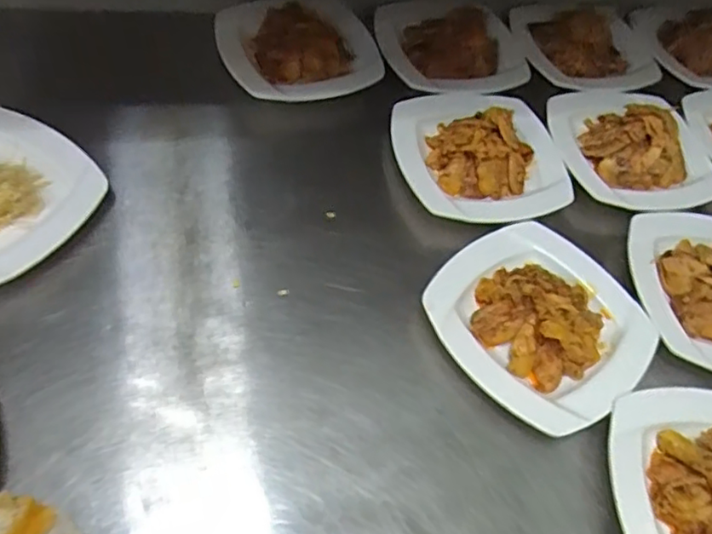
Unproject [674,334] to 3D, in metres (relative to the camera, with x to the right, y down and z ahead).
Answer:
(0.314, 0.066, 0.604)

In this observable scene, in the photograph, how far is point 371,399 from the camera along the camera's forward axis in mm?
565

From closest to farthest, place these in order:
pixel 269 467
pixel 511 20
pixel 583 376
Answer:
pixel 269 467 → pixel 583 376 → pixel 511 20

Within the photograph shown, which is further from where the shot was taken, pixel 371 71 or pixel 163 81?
pixel 163 81

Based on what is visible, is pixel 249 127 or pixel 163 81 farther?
pixel 163 81

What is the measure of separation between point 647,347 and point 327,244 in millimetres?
330

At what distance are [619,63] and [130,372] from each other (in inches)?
28.22

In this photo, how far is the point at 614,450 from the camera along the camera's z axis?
0.540 metres

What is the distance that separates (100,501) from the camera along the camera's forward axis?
1.554 feet

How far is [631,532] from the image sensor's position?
506mm

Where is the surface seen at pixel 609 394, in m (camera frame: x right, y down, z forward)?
(0.232, 0.117, 0.562)

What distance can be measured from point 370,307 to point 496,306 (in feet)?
0.411

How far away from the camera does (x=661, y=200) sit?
69.9 centimetres

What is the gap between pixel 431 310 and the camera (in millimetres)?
583

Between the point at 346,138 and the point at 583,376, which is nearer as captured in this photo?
the point at 583,376

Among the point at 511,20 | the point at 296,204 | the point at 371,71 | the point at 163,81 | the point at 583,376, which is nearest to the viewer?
the point at 583,376

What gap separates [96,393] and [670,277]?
570mm

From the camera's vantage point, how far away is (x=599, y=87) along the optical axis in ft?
2.622

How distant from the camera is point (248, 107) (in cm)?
68.7

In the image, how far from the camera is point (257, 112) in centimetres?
69.3

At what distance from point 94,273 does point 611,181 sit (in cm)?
58.1

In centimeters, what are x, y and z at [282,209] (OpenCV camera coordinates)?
(-7.8, -6.1, 64.2)

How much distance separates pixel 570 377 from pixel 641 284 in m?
0.131
